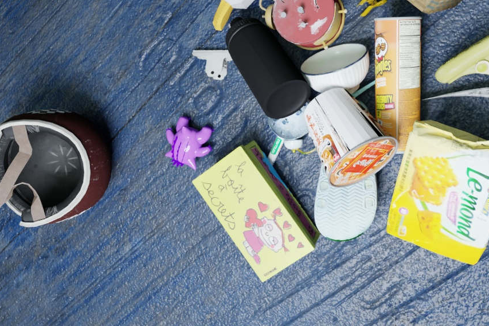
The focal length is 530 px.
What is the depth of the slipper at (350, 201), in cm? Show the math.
Edge pixels: (322, 165), (322, 235)
Physical size parallel to the image plane ~ 12.1 cm
Size in the image = 235 - 165 = 70 px
Distance from the camera = focal length * physical size / size in the image = 530 * 12.1 / 70 = 91.6 cm
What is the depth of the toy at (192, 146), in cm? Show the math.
Edge pixels: (187, 116), (188, 166)
Physical size parallel to the image plane ~ 9.4 cm
Size in the image = sqrt((188 - 187)**2 + (166 - 116)**2) = 50 px
Distance from the camera = focal length * physical size / size in the image = 530 * 9.4 / 50 = 99.6 cm
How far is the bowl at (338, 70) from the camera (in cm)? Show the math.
Edge pixels: (300, 67), (369, 67)
Physical size parallel to the image plane ~ 11.6 cm
Size in the image = 369 - 300 = 69 px
Distance from the camera = focal length * physical size / size in the image = 530 * 11.6 / 69 = 89.1 cm
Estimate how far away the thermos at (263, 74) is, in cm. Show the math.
Edge pixels: (236, 17), (295, 112)
Physical size parallel to the image plane ~ 19.3 cm
Size in the image = sqrt((295 - 236)**2 + (112 - 17)**2) = 112 px
Distance from the camera = focal length * physical size / size in the image = 530 * 19.3 / 112 = 91.3 cm
